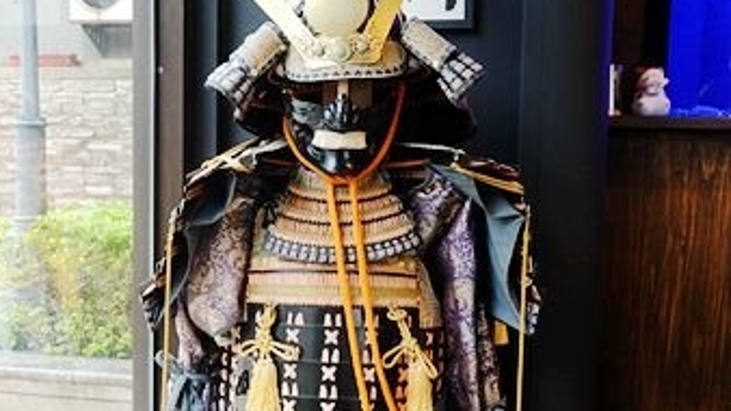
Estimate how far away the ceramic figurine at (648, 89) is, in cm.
172.0
